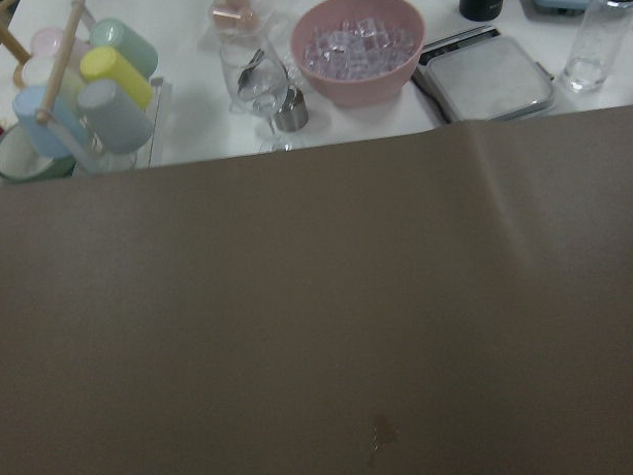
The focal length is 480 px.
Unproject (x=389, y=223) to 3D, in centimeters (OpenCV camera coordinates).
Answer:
(7.0, -1.3, 45.9)

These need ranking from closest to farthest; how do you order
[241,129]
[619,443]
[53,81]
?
[619,443]
[53,81]
[241,129]

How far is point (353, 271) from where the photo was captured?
448 millimetres

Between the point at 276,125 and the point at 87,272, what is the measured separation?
0.276 meters

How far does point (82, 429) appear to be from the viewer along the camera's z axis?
0.427 metres

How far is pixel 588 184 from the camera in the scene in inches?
17.73

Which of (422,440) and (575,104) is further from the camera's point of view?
(575,104)

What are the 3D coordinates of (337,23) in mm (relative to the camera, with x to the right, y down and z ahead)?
(29, -298, 667)

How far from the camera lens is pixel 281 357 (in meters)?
0.429

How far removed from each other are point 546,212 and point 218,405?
0.346 meters

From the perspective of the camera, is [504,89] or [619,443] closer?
[619,443]

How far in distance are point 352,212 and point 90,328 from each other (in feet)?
0.899

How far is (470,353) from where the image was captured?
413 mm

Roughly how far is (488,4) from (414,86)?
0.173m

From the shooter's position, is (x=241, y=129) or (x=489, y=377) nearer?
(x=489, y=377)

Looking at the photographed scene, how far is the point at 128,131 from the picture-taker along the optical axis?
56.1cm

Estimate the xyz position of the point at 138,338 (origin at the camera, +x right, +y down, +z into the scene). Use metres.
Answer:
(-0.166, 0.094, 0.449)

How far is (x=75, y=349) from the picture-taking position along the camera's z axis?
1.483ft

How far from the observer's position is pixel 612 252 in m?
0.427

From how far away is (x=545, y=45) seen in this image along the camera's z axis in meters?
0.636

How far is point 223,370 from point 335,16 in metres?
0.500

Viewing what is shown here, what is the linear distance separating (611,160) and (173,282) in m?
0.435

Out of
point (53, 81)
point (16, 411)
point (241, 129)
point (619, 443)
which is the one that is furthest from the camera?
point (241, 129)
